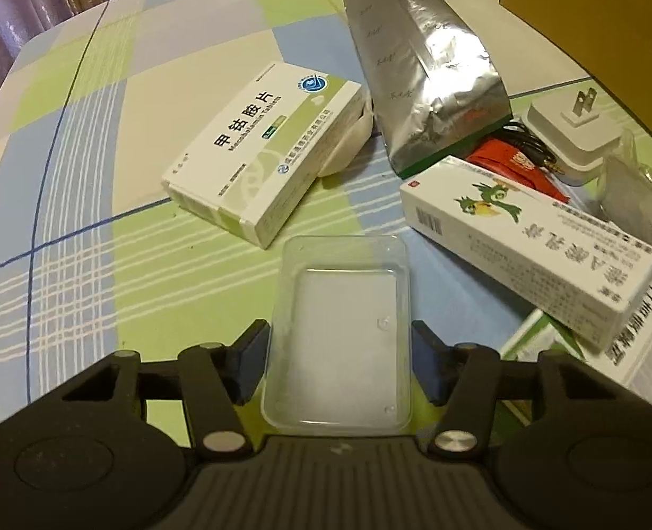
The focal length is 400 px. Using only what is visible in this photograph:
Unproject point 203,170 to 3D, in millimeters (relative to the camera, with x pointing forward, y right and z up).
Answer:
(197, -64, 49)

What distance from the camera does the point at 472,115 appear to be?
18.7 centimetres

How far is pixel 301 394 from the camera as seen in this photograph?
14.7 centimetres

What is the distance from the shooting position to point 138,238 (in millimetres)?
209

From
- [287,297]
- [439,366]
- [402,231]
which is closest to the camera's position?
[439,366]

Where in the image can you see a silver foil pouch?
(420, 65)

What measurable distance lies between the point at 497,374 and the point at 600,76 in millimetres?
291

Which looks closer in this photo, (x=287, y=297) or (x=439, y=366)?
(x=439, y=366)

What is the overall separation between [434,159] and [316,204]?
67 mm

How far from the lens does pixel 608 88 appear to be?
235 millimetres

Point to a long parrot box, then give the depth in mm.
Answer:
(529, 245), 125 mm

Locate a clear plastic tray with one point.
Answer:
(343, 325)

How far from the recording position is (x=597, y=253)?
0.379ft

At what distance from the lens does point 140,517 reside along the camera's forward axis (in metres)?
0.04

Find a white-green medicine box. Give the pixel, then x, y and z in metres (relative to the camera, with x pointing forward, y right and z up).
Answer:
(266, 150), at (0.200, -0.031, 0.060)

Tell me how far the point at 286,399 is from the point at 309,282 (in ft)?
0.17

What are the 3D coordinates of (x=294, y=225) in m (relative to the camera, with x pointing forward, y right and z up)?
(0.204, -0.016, 0.020)

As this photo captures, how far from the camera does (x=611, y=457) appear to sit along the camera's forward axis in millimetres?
47

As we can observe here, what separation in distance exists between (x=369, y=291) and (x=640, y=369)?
14.1 cm

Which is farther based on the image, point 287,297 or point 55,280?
point 55,280

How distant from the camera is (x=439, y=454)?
0.06 meters
